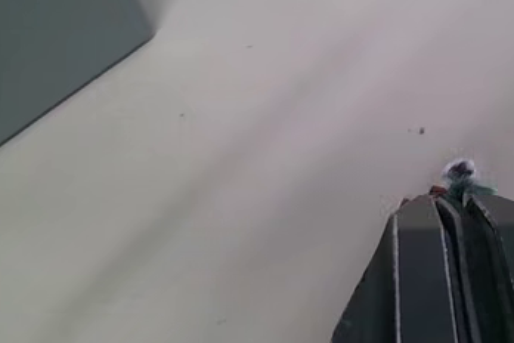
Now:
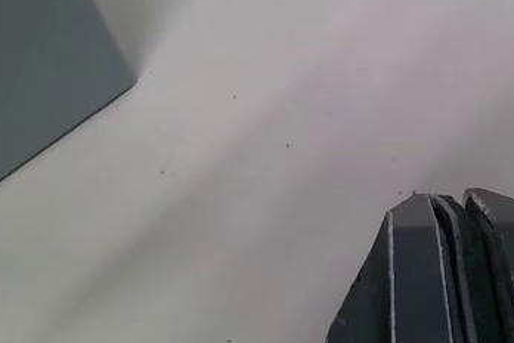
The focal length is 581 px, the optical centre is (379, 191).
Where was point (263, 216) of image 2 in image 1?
[278, 151]
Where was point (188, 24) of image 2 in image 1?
out of view
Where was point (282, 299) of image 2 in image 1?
[297, 224]
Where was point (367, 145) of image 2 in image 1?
[375, 86]
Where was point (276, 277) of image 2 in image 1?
[292, 204]
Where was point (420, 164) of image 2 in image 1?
[426, 103]
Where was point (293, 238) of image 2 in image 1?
[306, 170]
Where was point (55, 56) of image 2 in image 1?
[80, 3]
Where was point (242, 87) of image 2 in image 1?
[256, 37]
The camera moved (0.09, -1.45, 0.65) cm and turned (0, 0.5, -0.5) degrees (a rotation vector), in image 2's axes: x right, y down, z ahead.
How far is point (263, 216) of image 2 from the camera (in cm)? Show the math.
In image 1: (278, 151)
Lens distortion: small
Corrected for the turn = (278, 151) rotated by (0, -0.5, 0.5) degrees = (273, 150)
Disparity in y = 150 - 216 = -66 px
Pixels from centre = 150 - 191 = -41 px
Depth = (focal length * move down - pixels from centre * move ahead) / disparity = (581 * (-1.45) - (-41) * 0.65) / (-66) = (-842.45 - (-26.65)) / (-66) = -815.8 / (-66) = 12.4 cm
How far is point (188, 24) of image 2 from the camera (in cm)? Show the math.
In image 1: out of view, so can't triangulate
Estimated depth ~ 15.4 cm
